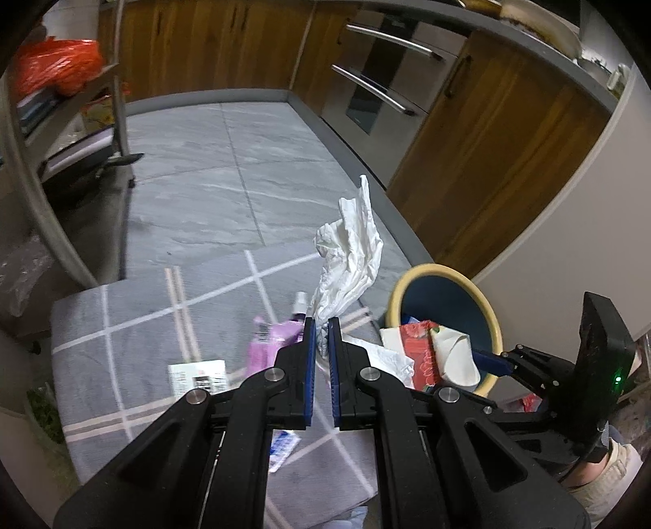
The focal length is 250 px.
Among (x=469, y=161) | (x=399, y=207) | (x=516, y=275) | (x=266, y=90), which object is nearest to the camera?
(x=516, y=275)

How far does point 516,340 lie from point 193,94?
176.0 centimetres

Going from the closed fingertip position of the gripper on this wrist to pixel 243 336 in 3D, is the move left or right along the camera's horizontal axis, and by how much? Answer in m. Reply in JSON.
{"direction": "left", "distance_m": 0.103}

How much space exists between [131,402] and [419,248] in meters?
0.80

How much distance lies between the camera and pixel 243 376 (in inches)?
10.99

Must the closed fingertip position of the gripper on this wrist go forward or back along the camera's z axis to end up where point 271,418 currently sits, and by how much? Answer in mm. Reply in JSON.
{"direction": "back", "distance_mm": 68}

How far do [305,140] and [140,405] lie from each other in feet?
3.93

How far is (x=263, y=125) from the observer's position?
3.640 ft

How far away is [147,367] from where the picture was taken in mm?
241

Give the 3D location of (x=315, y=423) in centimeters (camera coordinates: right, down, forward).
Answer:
(-0.8, 19.5, 26.6)

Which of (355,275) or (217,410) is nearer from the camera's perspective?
(217,410)

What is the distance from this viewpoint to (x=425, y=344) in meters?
0.19

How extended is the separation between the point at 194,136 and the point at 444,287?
1.15m

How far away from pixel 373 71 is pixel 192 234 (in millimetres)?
835

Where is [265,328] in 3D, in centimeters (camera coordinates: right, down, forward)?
(-6.7, 7.3, 28.2)

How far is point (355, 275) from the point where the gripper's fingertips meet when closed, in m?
0.04

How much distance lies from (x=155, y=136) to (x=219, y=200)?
62.4cm

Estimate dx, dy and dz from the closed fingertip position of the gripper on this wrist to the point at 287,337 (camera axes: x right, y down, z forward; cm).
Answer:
(-4.0, 4.6, 14.7)

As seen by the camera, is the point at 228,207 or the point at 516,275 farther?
the point at 228,207

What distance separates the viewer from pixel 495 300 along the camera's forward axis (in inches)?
16.78

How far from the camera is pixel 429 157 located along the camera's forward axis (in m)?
0.62

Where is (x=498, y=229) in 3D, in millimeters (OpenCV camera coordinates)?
(422, -89, 485)

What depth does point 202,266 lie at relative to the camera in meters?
0.35

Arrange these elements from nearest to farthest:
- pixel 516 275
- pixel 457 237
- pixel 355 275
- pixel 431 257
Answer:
pixel 355 275 → pixel 516 275 → pixel 457 237 → pixel 431 257

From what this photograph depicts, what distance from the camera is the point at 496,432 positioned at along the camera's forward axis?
4.3 cm

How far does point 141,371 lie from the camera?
0.23 m

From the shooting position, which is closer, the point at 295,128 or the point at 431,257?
the point at 431,257
